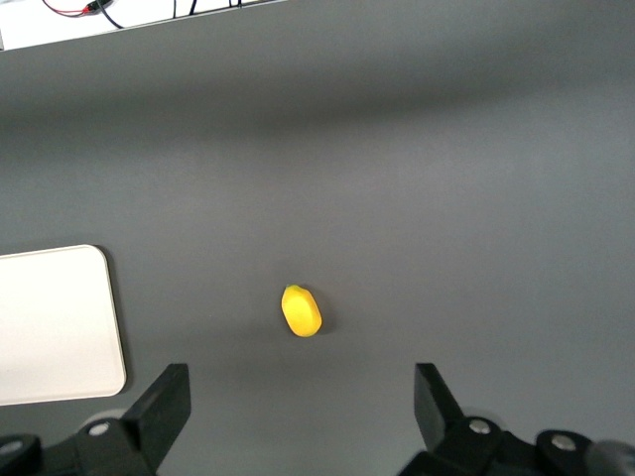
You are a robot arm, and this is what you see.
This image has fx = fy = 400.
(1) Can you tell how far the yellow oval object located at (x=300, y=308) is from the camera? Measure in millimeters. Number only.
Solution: 550
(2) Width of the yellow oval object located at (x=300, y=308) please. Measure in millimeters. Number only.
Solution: 46
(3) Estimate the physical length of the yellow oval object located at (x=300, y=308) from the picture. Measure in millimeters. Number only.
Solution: 76
